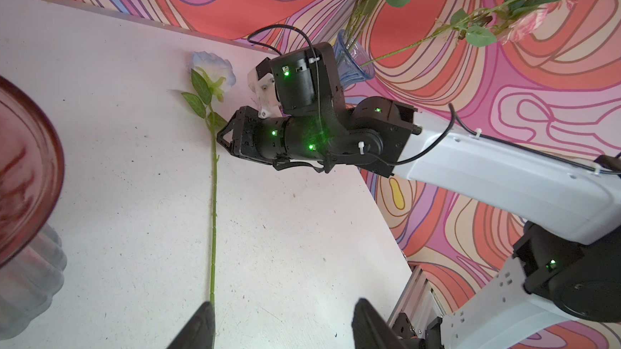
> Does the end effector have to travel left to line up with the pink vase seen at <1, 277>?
yes
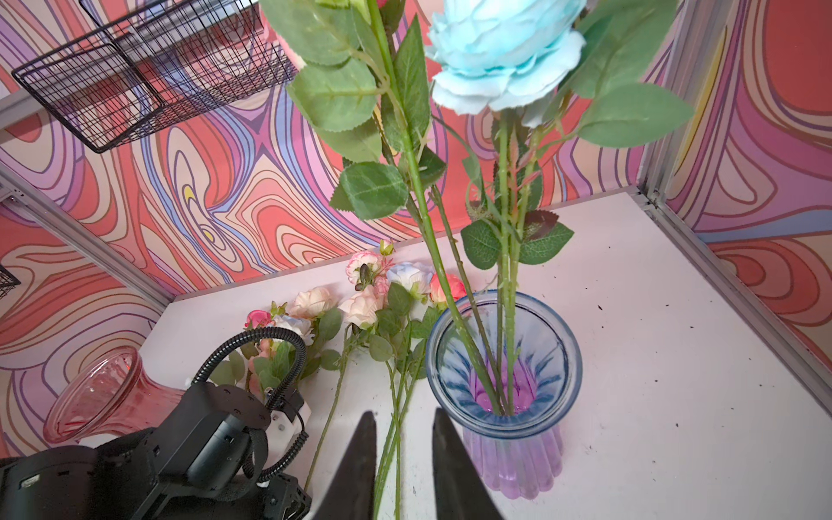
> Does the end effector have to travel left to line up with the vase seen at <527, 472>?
no
